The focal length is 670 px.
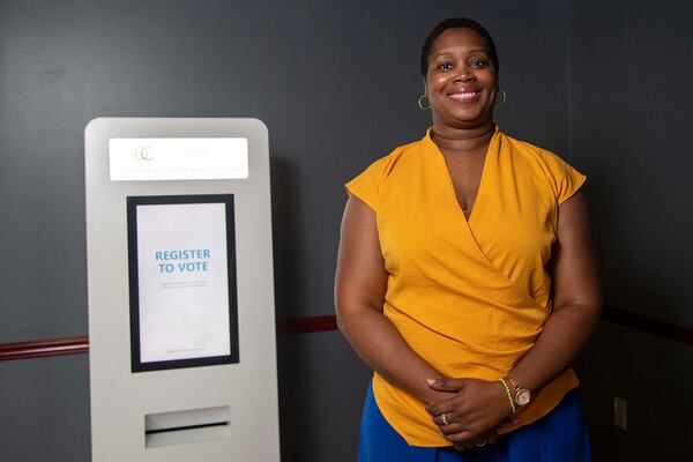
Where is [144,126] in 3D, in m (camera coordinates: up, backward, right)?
(0.28, -1.83, -0.55)

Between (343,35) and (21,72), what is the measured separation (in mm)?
1120

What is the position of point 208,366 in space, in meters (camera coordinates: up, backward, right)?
(-0.38, -1.89, -0.39)

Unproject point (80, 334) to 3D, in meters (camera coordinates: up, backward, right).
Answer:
(-0.36, -2.31, -0.92)

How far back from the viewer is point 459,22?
1.51m

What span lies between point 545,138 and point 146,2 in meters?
1.62

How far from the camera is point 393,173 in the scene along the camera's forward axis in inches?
58.3

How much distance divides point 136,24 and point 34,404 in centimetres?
134

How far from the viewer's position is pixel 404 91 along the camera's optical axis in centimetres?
259

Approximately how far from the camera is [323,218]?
2.53 meters

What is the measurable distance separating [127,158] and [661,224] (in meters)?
1.69

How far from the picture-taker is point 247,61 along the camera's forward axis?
2.41 meters

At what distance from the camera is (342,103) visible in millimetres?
2520

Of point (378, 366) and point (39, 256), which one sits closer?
point (378, 366)

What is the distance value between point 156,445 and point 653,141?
182 centimetres

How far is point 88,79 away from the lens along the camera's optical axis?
2.27 meters

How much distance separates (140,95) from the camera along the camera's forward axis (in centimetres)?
232

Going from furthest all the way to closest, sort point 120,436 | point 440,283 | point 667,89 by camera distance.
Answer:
point 667,89 → point 120,436 → point 440,283

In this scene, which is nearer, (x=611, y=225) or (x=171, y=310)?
(x=171, y=310)

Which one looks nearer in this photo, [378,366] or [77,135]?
[378,366]

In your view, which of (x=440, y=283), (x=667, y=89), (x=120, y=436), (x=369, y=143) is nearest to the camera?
(x=440, y=283)

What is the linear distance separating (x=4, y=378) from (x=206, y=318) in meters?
0.86

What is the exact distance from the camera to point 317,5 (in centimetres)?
248
